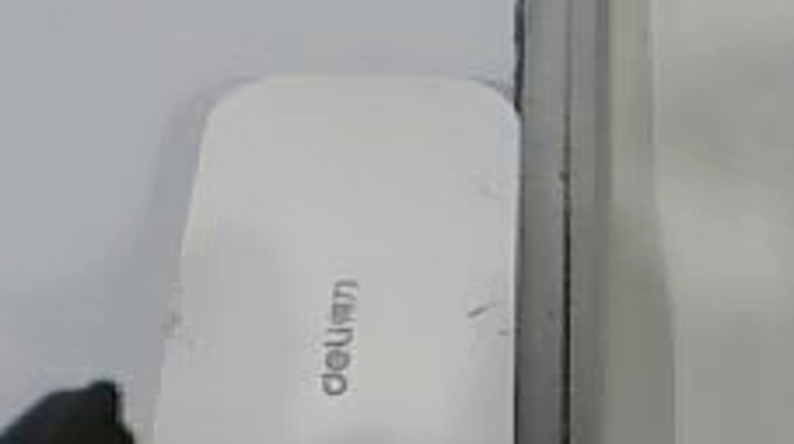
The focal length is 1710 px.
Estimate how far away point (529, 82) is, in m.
0.373
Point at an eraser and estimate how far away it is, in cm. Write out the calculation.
Location: (337, 421)
Opposite edges: (157, 418), (513, 424)
Size in pixels = √((513 - 157)² + (424 - 418)²) = 356 px
Real size ≈ 6.1 cm
Distance = focal length · real size / size in pixels = 1710 · 6.1 / 356 = 29.3 cm
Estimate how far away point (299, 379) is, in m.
0.297
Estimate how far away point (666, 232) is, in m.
0.359
